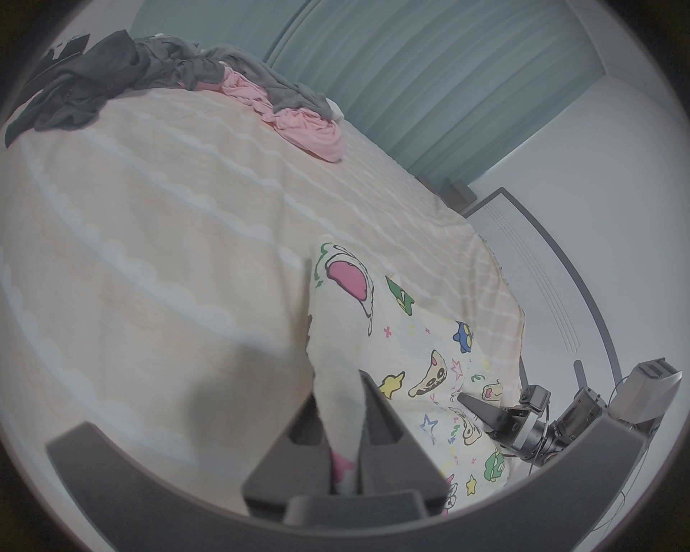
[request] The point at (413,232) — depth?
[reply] ~0.413 m
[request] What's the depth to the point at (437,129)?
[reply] ~1.024 m
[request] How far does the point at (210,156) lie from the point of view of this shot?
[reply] ~0.156 m
